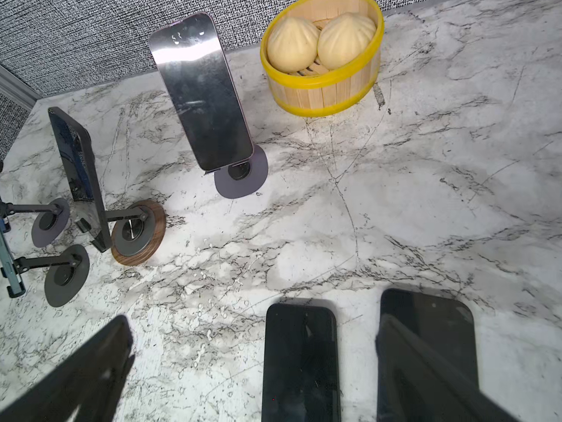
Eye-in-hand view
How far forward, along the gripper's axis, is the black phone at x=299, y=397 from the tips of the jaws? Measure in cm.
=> 6.8cm
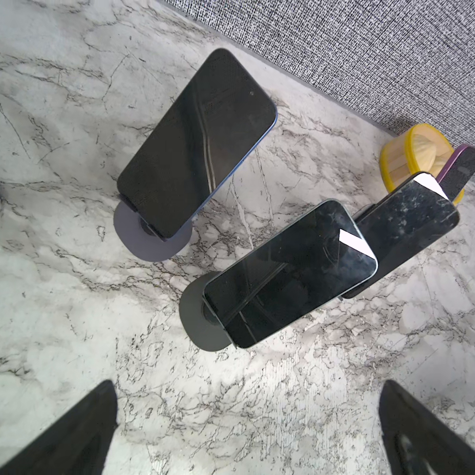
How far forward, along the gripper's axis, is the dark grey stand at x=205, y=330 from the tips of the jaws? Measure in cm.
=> 16.3cm
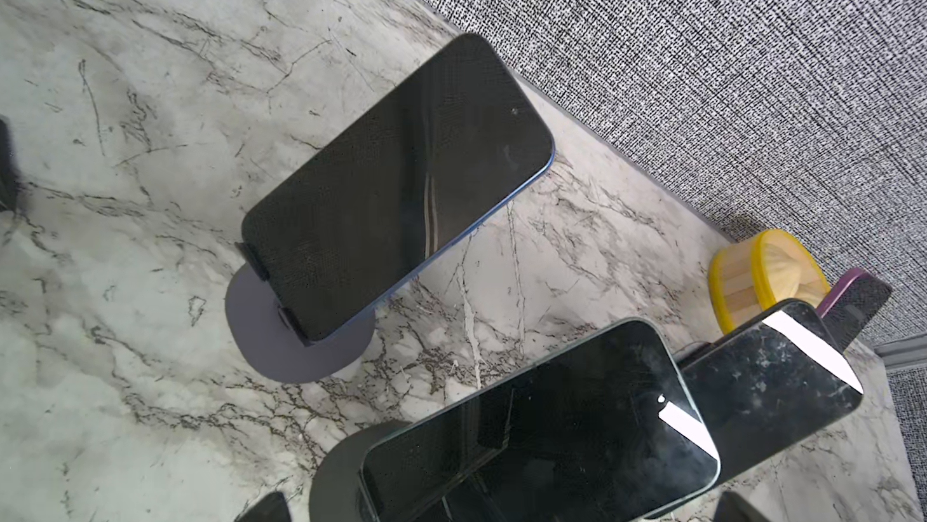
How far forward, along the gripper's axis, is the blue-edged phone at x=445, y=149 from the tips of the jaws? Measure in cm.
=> 12.9cm
